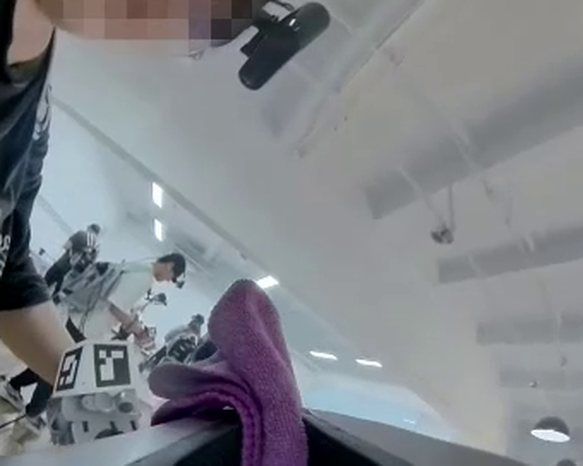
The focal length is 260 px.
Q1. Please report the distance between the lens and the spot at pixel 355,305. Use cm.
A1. 312.0 centimeters

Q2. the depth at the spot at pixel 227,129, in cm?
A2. 292.8 centimeters

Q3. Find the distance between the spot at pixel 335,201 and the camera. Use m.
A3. 3.326 meters

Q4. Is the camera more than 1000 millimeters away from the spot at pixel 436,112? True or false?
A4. true

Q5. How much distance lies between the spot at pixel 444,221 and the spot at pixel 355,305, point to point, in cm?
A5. 147.3 centimeters

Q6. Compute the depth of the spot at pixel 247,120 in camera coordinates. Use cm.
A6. 305.7 centimeters

